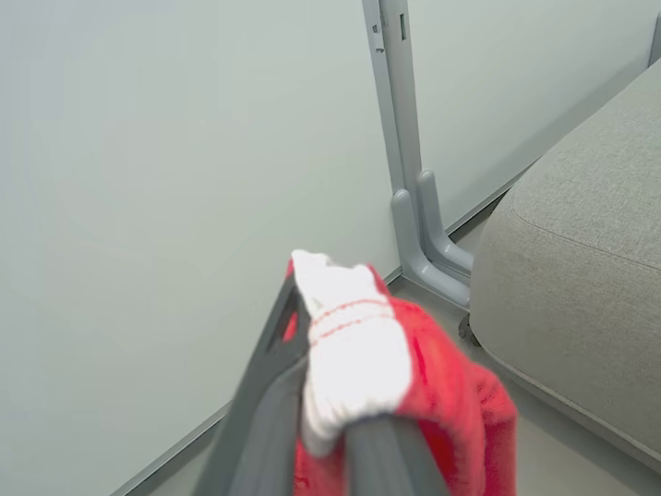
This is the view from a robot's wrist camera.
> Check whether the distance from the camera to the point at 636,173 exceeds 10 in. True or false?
true
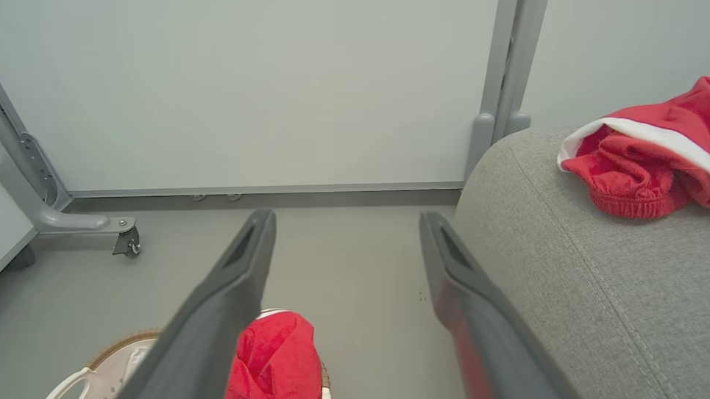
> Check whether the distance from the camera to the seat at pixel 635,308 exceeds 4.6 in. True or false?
true
